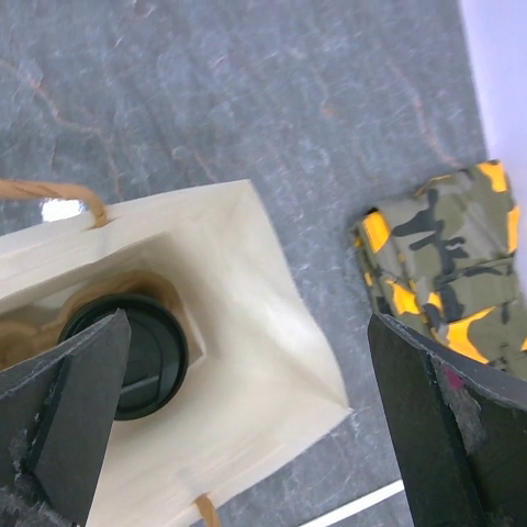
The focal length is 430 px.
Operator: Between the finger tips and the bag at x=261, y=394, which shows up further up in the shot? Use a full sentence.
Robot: The finger tips are further up in the shot.
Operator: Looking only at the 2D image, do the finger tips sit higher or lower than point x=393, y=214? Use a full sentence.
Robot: In the 2D image, the finger tips appear lower than point x=393, y=214.
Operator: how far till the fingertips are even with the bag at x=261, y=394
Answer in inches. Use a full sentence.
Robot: Along where the gripper points, the separation between its tips and the bag at x=261, y=394 is 0.6 in.
